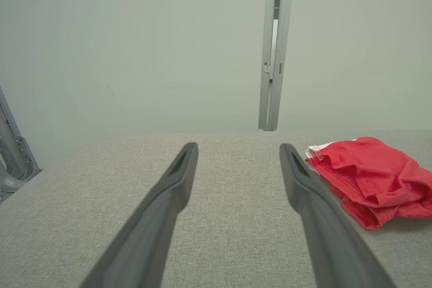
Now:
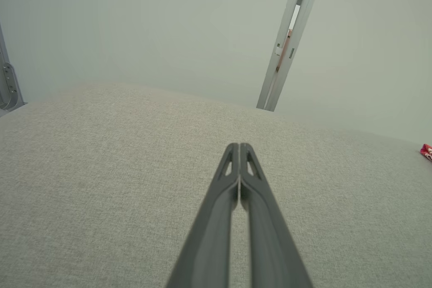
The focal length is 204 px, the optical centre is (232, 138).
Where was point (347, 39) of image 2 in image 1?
[332, 41]
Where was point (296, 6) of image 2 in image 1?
[274, 21]
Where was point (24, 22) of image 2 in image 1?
[28, 97]
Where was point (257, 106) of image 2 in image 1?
[259, 125]
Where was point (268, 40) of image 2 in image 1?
[254, 61]
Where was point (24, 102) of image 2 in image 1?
[40, 169]
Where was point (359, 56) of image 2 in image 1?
[349, 54]
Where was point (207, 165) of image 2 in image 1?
[207, 210]
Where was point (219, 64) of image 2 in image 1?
[213, 94]
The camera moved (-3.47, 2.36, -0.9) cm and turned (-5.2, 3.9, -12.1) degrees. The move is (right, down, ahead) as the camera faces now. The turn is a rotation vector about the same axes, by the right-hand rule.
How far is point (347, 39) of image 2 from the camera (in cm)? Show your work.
Same point in image 1: (332, 41)
Lens distortion: small
Without the rotation = (332, 41) rotated by (5.2, -3.9, 12.1) degrees = (339, 44)
Disparity in x = 339 - 347 = -8 px, too small to triangulate
Depth by eye ≈ 70.6 cm
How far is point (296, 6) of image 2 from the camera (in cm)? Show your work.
Same point in image 1: (274, 21)
Lens distortion: small
Without the rotation = (274, 21) rotated by (5.2, -3.9, 12.1) degrees = (288, 8)
Disparity in x = 288 - 296 = -8 px, too small to triangulate
Depth by eye ≈ 66.7 cm
